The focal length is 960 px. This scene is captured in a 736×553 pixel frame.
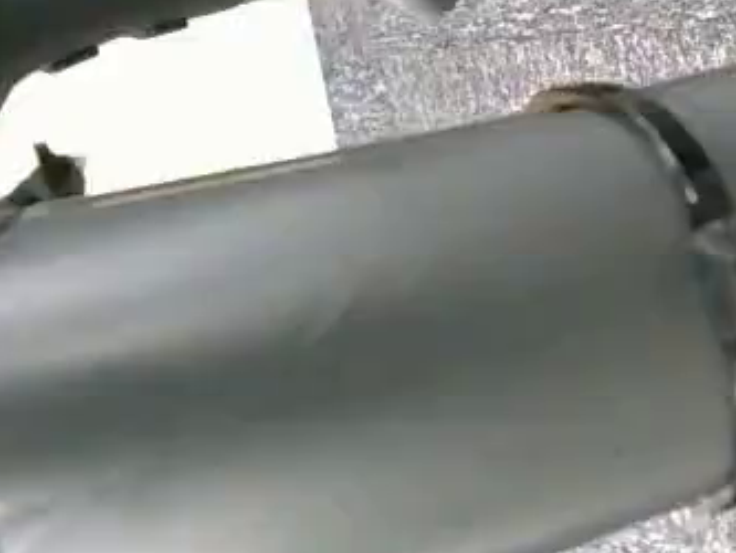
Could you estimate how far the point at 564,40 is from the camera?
0.722 metres

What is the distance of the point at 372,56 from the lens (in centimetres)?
92.0

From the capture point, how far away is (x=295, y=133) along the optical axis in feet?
3.392

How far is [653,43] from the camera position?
2.146 ft

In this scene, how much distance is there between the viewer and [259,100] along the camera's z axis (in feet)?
3.341
